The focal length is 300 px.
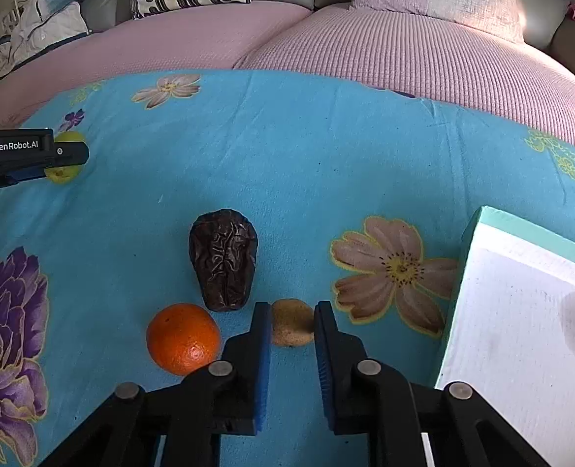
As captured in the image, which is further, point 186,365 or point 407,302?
point 407,302

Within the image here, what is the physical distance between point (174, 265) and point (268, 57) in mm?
346

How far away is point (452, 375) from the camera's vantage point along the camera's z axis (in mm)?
119

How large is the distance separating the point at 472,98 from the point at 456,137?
4.76 inches

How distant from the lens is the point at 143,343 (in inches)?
5.59

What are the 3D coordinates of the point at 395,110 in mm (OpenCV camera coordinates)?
(99, -113, 249)

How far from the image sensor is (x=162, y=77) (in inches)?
13.03

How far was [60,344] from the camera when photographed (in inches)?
5.44

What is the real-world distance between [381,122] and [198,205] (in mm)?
166

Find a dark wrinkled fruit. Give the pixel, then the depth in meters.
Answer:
[223, 258], 0.149 meters

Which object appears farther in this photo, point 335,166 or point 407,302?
point 335,166

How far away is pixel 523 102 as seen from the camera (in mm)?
275

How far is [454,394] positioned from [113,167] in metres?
0.282

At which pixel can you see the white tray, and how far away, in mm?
(537, 338), 120 mm

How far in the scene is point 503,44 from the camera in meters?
0.383

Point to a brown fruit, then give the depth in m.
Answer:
[292,322], 0.128 m

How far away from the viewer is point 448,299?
0.486 feet

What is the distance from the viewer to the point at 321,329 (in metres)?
0.101

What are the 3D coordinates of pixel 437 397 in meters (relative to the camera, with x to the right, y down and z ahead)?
(0.041, 0.045, 0.067)
